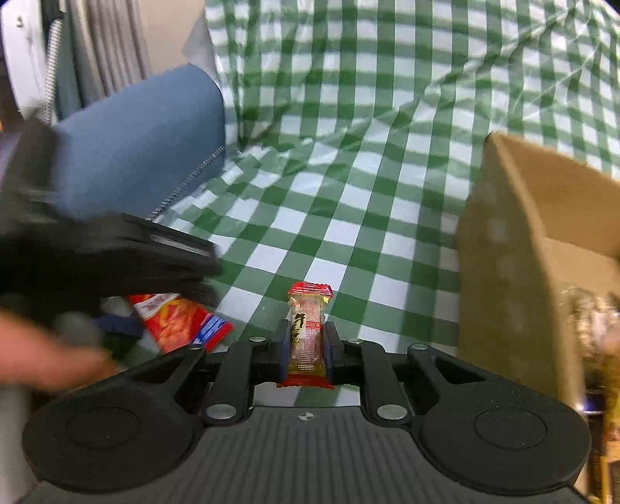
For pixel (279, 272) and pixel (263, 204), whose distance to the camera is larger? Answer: pixel (263, 204)
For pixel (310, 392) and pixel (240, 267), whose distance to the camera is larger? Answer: pixel (240, 267)
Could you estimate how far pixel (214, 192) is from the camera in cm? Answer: 35.4
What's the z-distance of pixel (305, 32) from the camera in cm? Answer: 37.2
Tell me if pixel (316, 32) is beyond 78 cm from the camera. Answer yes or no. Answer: No
